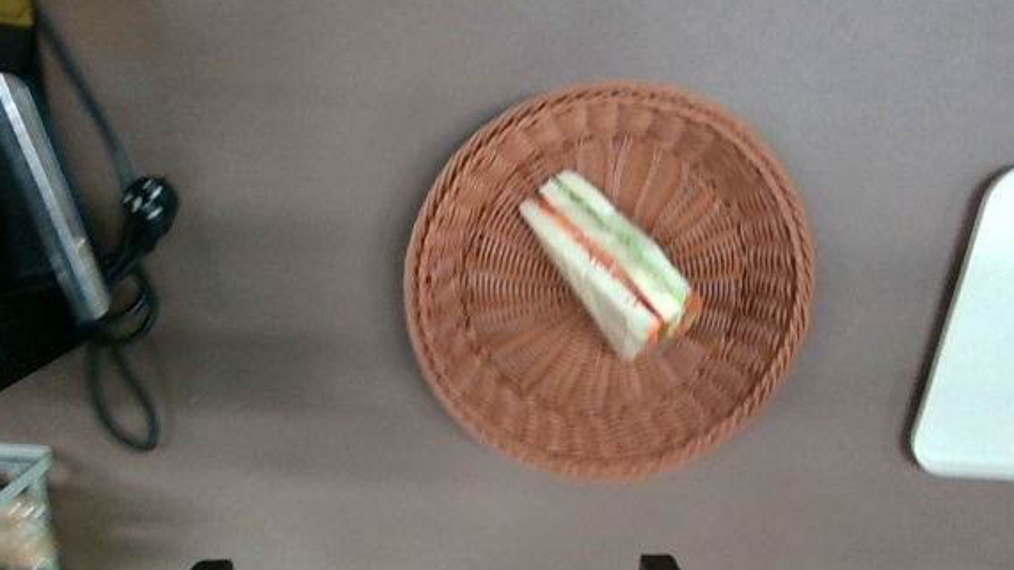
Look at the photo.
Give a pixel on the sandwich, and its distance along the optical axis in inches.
column 608, row 263, 17.5in
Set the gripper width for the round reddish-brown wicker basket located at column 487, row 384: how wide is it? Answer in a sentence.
The physical width of the round reddish-brown wicker basket located at column 487, row 384 comes out to 11.5in.
